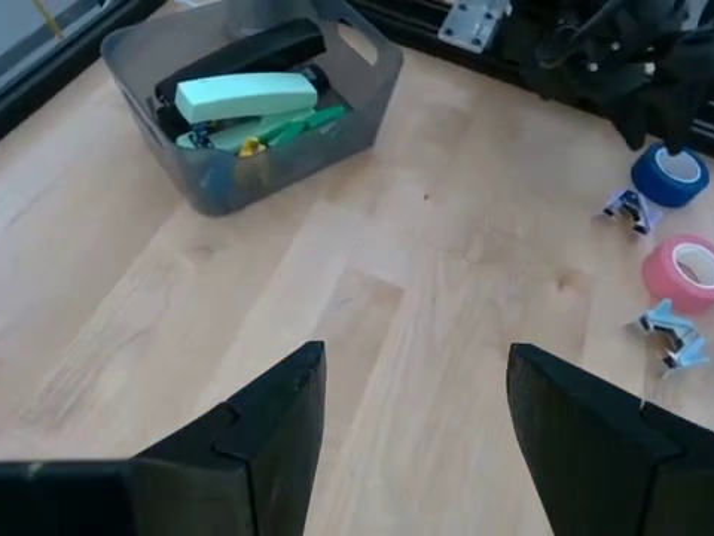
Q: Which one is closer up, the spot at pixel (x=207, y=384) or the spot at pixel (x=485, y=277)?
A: the spot at pixel (x=207, y=384)
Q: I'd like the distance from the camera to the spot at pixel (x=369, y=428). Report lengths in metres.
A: 0.306 m
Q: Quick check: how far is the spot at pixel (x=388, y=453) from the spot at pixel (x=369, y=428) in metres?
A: 0.019 m
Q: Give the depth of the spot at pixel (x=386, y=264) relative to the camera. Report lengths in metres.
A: 0.372 m
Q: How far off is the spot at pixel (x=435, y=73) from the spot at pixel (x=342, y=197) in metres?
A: 0.197 m
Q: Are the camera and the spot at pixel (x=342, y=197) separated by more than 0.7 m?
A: no
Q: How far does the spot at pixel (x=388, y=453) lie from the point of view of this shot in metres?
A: 0.299 m
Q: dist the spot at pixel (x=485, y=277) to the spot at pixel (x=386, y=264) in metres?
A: 0.079 m
